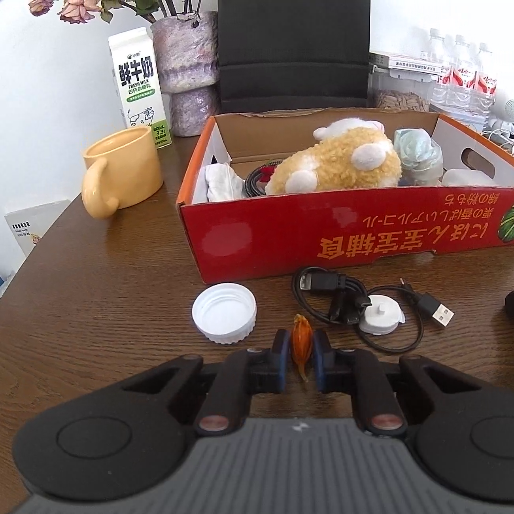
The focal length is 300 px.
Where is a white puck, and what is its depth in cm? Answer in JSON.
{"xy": [380, 316], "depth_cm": 18.3}
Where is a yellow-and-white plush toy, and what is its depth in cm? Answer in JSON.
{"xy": [339, 166], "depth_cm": 19.6}
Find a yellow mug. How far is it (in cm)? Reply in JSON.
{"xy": [121, 174], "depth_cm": 28.2}
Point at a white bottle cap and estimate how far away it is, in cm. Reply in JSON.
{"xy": [224, 312], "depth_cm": 17.9}
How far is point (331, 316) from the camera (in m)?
0.18
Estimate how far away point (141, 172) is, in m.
0.30
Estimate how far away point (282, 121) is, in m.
0.35
